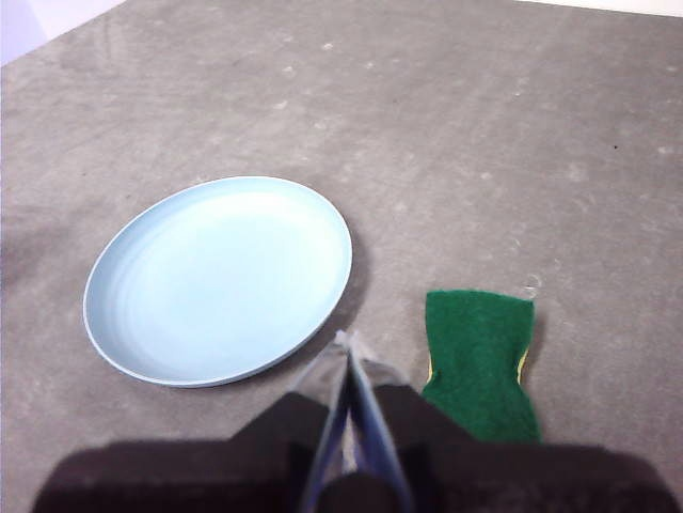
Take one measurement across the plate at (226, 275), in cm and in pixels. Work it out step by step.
Actual size ≈ 19.9 cm
Edge pixels: (91, 341), (343, 223)
Size in pixels = sqrt((343 - 91)^2 + (341 - 223)^2) = 278 px
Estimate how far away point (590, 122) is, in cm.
46.7
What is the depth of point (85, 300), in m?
0.356
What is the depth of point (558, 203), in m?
0.400
